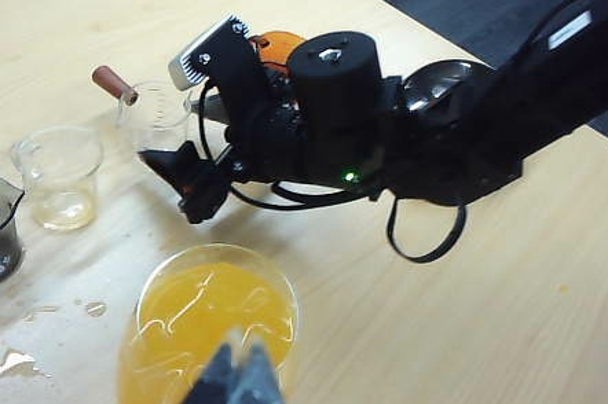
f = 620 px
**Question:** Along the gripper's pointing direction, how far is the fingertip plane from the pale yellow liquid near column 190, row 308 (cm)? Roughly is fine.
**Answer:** Roughly 13 cm ahead of the tips.

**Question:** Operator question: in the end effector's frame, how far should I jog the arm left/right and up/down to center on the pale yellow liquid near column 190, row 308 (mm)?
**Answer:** Go 38 mm left and 121 mm down.

